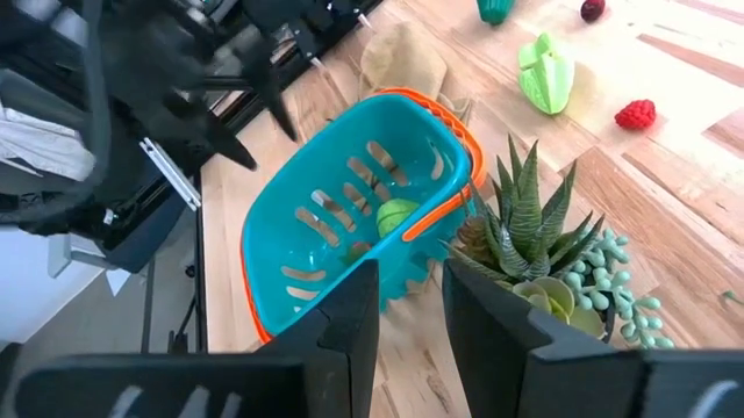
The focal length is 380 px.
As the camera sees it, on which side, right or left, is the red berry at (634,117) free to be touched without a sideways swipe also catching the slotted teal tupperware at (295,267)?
right
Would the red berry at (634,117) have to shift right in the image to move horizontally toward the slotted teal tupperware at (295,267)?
no
